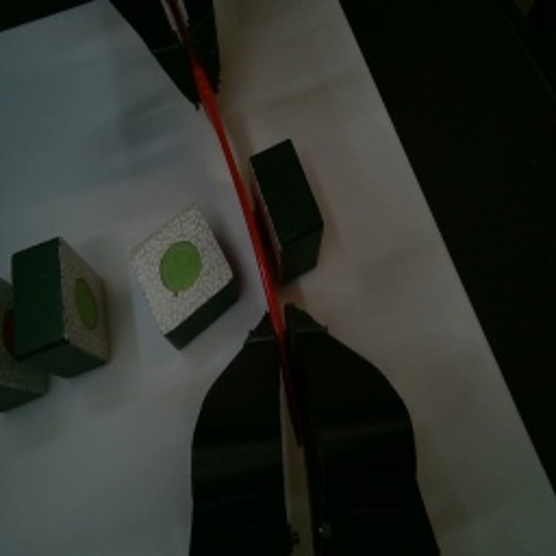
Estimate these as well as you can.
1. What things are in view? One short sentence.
Four toy sushi-like blocks, a thin red object, dark gripper fingers and a white surface are in view.
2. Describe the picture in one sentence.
Dark gripper fingers are around a thin red object above a white surface, with dark green and white blocks resembling sushi rolls nearby.
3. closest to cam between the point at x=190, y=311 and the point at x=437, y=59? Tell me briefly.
the point at x=190, y=311
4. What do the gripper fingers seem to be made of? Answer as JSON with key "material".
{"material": "plastic or rubber"}
